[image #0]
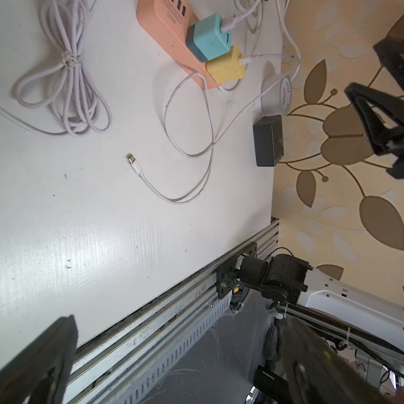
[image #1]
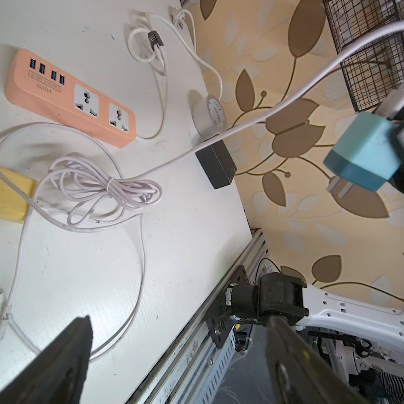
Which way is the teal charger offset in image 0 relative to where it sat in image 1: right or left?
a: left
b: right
a
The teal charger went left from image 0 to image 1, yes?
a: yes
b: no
b
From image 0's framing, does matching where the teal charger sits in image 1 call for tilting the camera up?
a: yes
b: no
a
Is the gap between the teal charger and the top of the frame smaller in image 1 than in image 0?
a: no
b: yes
a
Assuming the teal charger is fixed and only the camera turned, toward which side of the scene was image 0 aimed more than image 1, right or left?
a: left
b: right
b
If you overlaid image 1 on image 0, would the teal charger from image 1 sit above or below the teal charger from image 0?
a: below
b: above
a
